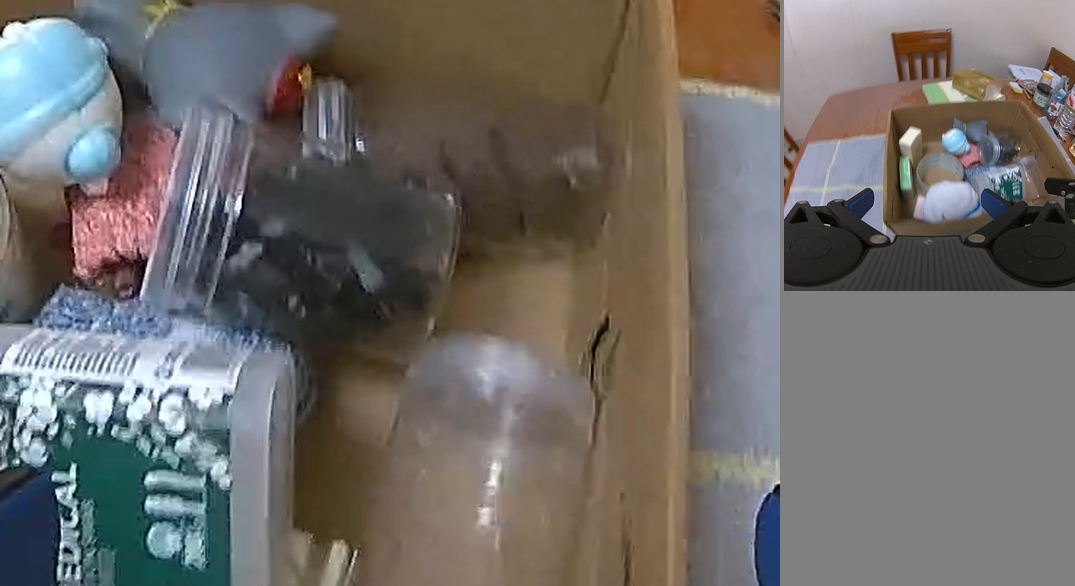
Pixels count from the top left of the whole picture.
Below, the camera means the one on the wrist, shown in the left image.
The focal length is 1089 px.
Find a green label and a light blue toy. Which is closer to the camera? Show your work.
Green label: at (145, 475), depth ≈ 22.3 cm
Light blue toy: at (42, 102), depth ≈ 28.2 cm
Depths: 22.3 < 28.2
Closer: green label
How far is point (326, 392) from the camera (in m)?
0.32
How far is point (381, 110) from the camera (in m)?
0.33
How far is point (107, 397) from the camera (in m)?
0.22
